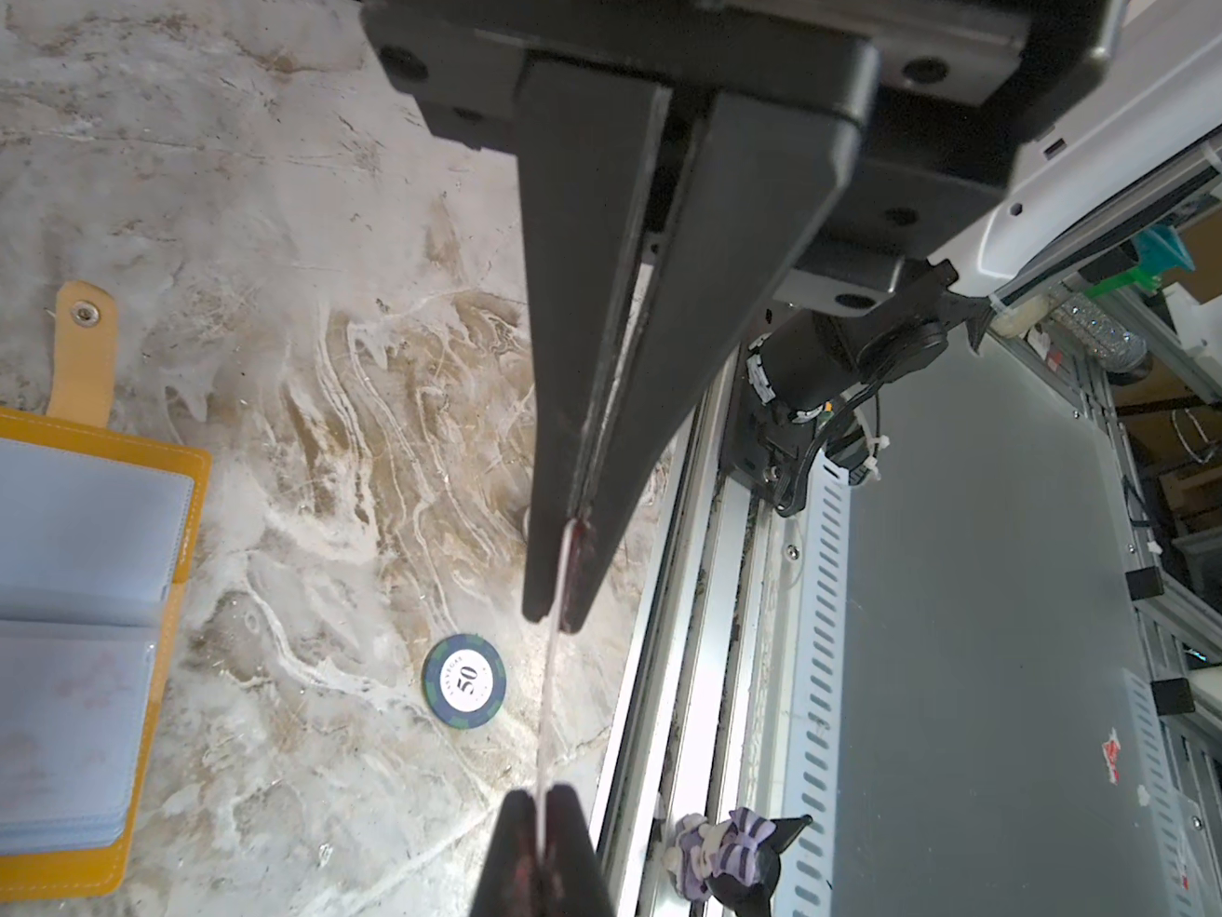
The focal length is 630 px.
In this picture, how far from the camera is the poker chip, in centimetres? About 29.5 centimetres
What's the minimum gripper opening that fits around the poker chip, in centimetres? About 3.9 centimetres
